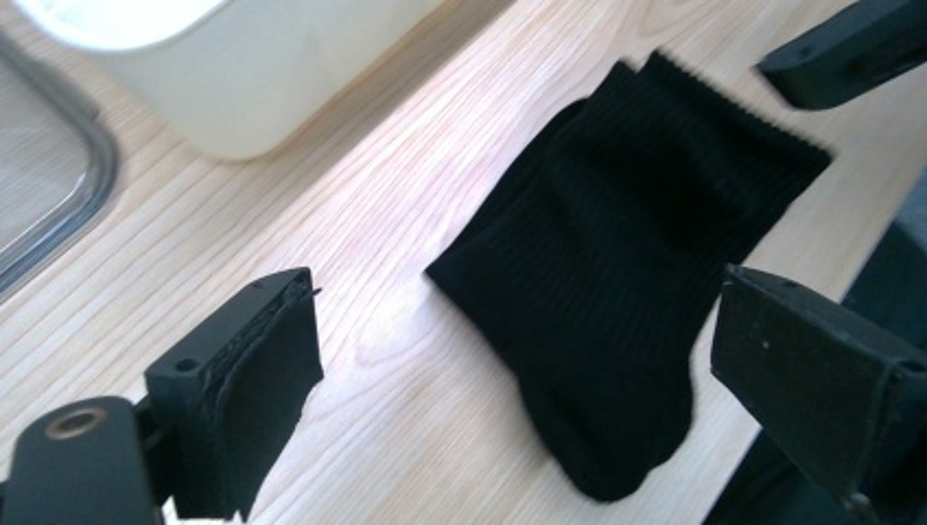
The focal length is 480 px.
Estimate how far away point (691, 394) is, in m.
0.166
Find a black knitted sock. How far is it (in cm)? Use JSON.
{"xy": [665, 176], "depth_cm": 16.7}
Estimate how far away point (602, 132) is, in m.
0.166
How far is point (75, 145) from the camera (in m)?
0.197
